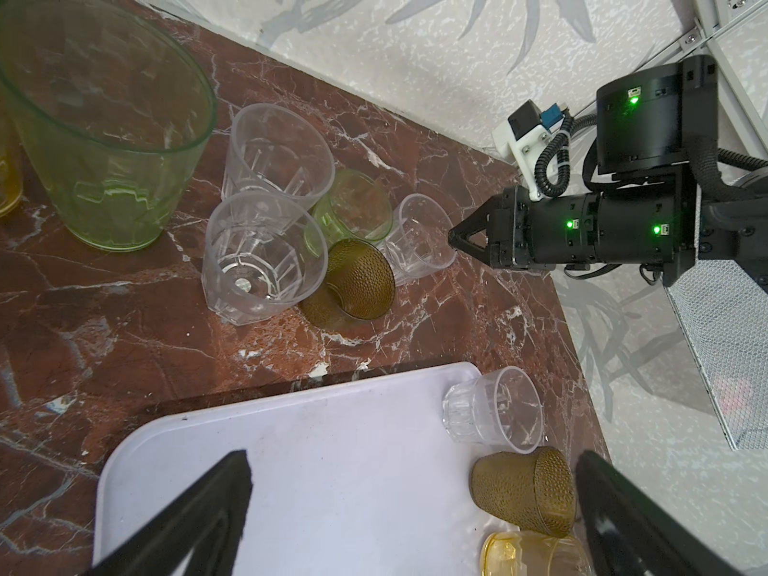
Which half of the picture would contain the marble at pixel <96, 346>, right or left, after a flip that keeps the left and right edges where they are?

Left

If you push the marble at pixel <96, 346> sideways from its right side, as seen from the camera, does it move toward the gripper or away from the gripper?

Away from the gripper

